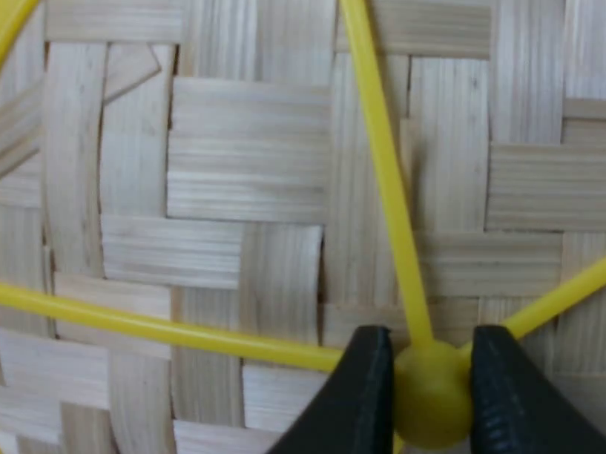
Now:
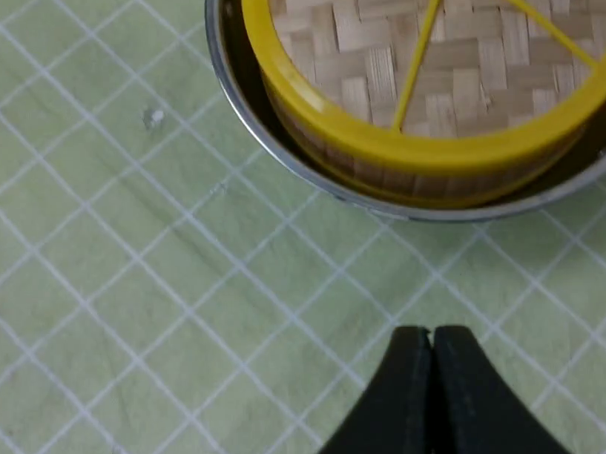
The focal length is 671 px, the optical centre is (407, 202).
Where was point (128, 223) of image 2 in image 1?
out of view
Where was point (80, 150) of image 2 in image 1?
out of view
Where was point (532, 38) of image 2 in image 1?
out of view
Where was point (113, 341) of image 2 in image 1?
out of view
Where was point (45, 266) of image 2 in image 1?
out of view
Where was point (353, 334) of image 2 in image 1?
out of view
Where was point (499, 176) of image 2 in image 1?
out of view
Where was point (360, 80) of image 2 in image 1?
out of view
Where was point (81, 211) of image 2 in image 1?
out of view
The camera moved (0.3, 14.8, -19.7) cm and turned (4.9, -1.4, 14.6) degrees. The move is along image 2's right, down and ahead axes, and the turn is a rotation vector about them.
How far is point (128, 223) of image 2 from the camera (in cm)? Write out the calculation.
Match in image 1: out of view, so can't triangulate
Estimated depth ≈ 40.8 cm
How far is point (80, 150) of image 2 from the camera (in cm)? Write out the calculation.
Match in image 1: out of view, so can't triangulate
Estimated depth ≈ 42.3 cm
